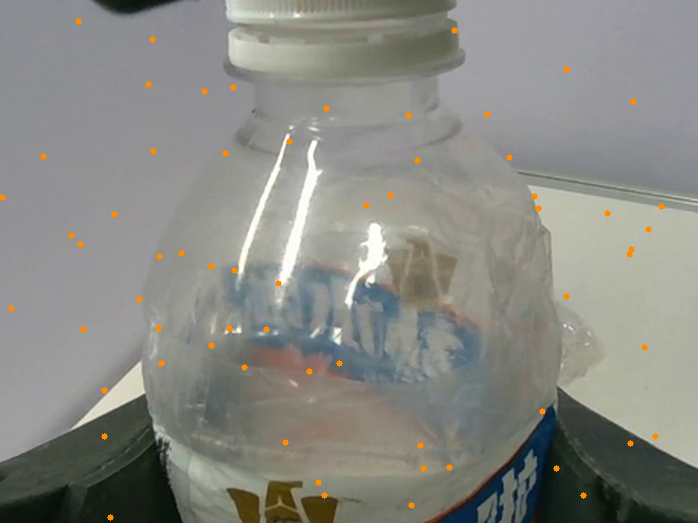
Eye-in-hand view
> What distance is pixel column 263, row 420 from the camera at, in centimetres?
7.9cm.
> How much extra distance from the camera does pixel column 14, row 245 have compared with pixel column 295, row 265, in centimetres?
59.2cm.
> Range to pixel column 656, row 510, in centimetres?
5.8cm.
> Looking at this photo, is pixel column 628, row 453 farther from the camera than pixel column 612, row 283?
No.
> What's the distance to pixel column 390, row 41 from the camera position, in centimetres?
7.7cm.
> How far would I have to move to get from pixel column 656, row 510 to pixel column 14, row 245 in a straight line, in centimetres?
71.1cm.
